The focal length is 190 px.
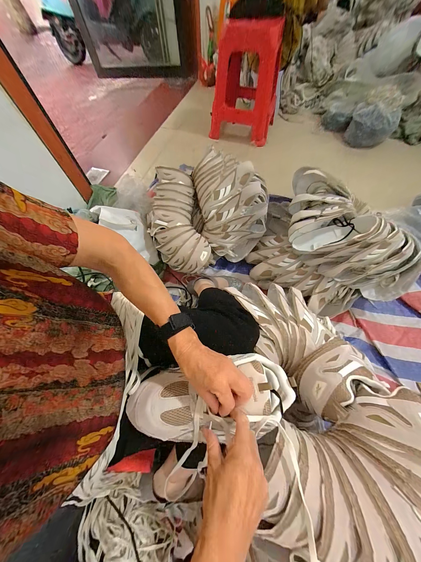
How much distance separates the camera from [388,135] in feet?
3.92

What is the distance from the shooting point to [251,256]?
0.76m

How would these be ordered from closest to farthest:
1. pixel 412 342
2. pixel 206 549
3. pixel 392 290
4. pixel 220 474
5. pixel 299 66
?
pixel 206 549
pixel 220 474
pixel 392 290
pixel 412 342
pixel 299 66

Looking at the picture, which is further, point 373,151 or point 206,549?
point 373,151

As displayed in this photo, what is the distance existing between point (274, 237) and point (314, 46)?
2155mm

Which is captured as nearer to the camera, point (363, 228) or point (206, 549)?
point (206, 549)

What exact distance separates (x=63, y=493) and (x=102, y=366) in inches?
5.12

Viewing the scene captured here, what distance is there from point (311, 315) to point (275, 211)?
52.1cm

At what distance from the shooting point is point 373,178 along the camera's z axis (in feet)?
4.59

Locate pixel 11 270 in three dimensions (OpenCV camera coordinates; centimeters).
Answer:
(-19.3, -1.0, 18.0)

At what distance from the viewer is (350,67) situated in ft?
4.33

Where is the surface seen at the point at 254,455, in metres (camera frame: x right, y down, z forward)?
(0.054, 0.215, 0.230)

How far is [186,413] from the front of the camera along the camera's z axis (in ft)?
0.96

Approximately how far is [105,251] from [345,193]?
794 millimetres

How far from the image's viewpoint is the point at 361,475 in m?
0.26

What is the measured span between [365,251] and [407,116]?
1.49 metres

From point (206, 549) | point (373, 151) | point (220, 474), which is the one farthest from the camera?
point (373, 151)

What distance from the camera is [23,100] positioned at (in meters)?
0.59

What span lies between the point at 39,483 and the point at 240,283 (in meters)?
0.67

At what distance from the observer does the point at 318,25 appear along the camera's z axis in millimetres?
1458

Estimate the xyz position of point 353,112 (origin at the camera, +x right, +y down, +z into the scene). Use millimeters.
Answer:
(900, -1054, 1171)

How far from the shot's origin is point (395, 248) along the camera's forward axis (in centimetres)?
52.6

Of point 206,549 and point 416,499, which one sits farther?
point 416,499
